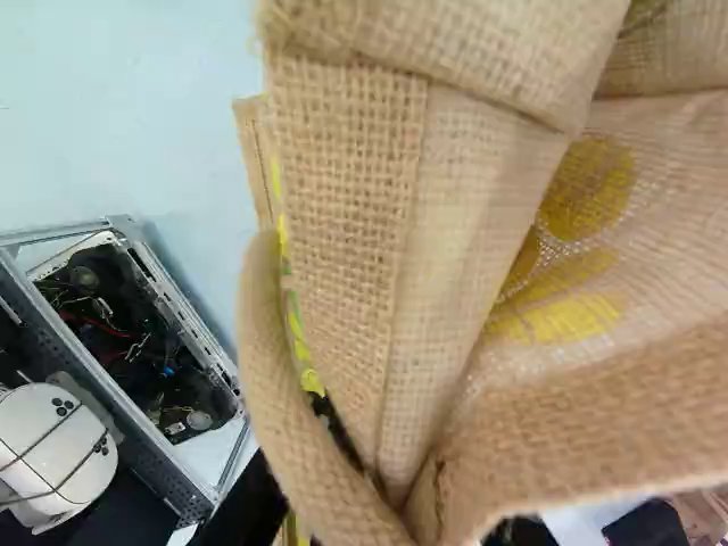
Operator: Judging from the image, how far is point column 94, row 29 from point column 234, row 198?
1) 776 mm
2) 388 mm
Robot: 2) 388 mm
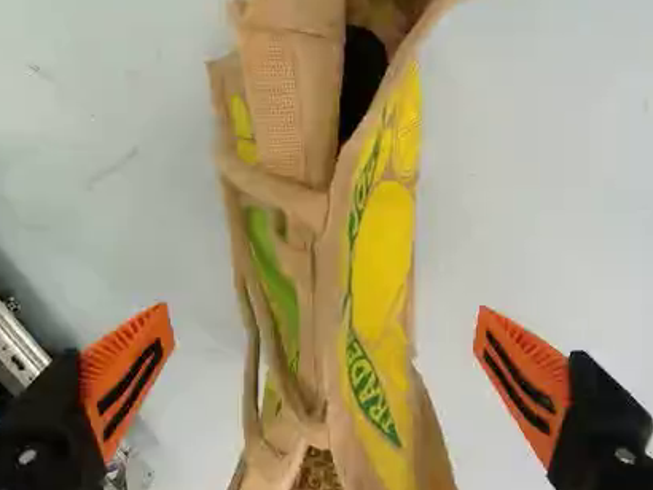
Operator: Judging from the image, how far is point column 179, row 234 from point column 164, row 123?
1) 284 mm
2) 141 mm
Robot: 2) 141 mm
